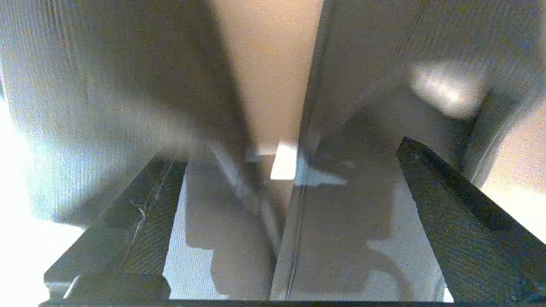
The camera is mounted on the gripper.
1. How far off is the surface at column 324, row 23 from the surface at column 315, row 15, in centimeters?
approximately 0.7cm
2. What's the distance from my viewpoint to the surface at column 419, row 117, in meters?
approximately 0.134m
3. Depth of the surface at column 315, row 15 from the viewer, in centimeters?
approximately 13.4cm
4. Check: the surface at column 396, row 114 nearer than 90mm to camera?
nope
